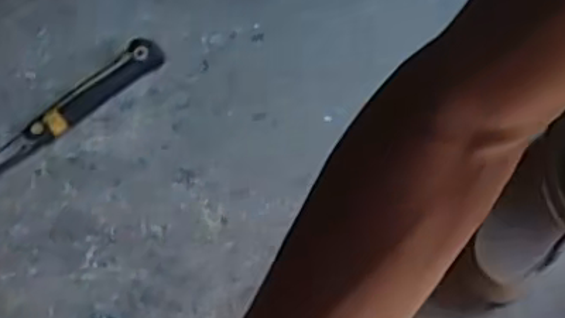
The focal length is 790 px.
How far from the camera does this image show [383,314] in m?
0.38

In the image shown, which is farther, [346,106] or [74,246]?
[346,106]

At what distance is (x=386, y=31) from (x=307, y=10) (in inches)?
4.03

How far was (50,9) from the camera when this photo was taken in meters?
0.93

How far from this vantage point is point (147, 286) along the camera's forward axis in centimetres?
82.7

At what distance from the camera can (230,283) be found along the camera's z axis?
837mm

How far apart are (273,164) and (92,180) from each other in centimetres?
20.1

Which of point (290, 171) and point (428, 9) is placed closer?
point (290, 171)

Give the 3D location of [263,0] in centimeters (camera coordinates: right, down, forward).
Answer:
(-2.3, -19.3, 95.9)

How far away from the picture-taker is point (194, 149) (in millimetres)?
889

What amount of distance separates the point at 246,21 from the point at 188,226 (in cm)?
26.0

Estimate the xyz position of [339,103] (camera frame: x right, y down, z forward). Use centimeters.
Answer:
(6.7, -6.5, 93.0)

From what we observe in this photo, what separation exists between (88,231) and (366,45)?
402mm

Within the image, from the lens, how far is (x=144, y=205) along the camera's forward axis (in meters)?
0.86

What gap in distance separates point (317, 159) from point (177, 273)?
0.667 feet

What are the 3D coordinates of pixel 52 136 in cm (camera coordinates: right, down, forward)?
(-25.3, -2.5, 85.9)

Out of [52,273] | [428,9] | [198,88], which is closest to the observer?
[52,273]

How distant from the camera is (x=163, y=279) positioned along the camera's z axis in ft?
2.70

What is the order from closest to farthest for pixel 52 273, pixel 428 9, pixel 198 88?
1. pixel 52 273
2. pixel 198 88
3. pixel 428 9

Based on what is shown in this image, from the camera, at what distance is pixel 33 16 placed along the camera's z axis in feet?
3.03

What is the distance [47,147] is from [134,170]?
0.10 metres

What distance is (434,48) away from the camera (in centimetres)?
39.1
